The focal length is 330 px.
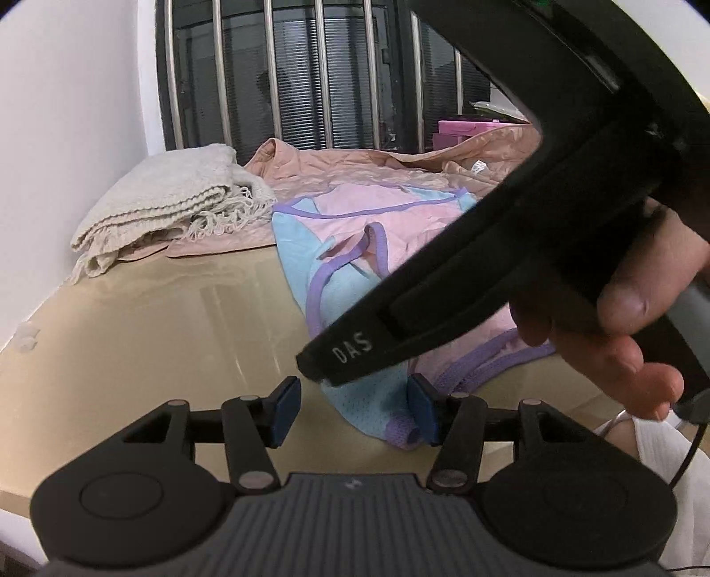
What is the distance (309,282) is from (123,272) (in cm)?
29.1

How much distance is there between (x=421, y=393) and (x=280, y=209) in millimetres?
377

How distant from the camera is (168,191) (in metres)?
0.41

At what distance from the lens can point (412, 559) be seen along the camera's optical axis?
40 millimetres

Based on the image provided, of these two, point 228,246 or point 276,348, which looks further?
point 228,246

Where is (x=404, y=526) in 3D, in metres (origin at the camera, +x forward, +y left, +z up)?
(0.048, -0.009, -0.039)

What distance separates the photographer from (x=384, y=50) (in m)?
0.78

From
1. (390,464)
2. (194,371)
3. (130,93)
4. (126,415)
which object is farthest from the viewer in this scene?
(130,93)

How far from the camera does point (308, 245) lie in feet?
1.18

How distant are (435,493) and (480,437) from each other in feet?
0.08

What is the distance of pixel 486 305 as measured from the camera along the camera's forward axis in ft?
0.25

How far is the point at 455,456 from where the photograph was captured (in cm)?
6.7

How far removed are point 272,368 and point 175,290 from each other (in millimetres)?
178

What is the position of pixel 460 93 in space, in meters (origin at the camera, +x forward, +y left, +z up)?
(0.801, -0.311, 0.610)

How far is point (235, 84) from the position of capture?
0.71m

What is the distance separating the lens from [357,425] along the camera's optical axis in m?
0.15

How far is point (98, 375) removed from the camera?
193 mm

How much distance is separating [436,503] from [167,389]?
0.19 meters

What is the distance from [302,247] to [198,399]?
0.22 m

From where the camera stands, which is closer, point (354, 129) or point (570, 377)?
point (570, 377)

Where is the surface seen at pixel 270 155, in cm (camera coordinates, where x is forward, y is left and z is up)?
(76.1, 21.1, 36.9)

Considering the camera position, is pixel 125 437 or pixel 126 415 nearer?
pixel 125 437

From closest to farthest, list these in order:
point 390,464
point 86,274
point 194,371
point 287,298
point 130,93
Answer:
1. point 390,464
2. point 194,371
3. point 287,298
4. point 86,274
5. point 130,93
